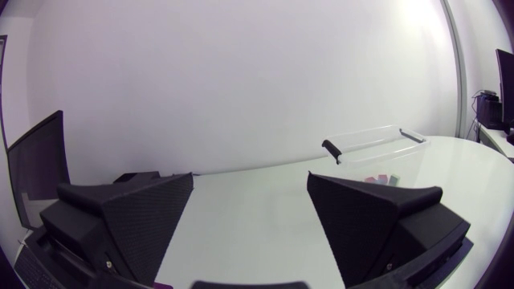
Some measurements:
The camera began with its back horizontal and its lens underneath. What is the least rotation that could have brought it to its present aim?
72°.
